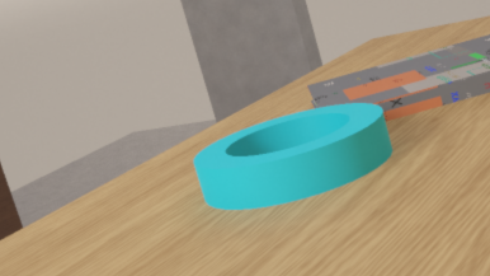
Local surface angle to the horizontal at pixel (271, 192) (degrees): 90°
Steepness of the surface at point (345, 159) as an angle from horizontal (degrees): 90°
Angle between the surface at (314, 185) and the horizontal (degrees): 90°
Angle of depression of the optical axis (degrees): 11°
